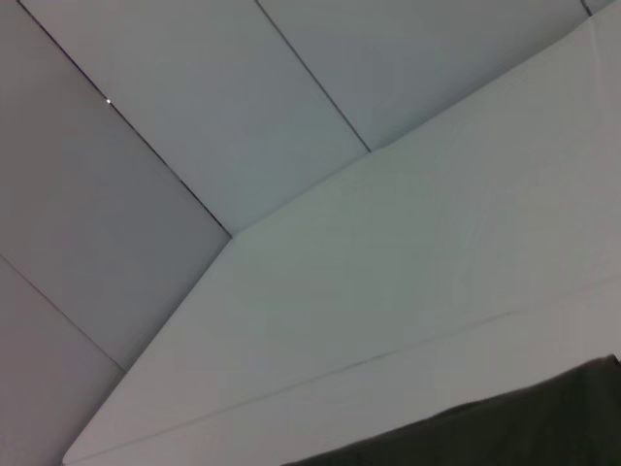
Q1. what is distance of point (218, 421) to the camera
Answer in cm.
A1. It's 60.1cm away.

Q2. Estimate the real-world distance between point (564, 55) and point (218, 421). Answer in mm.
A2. Best guess: 623mm.

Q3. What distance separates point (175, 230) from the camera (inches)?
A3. It's about 46.9in away.

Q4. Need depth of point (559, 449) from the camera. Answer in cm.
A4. The depth is 28.6cm.

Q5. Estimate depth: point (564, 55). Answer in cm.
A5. I'd estimate 77.4cm.

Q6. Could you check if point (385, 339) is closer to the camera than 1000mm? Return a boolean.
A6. true

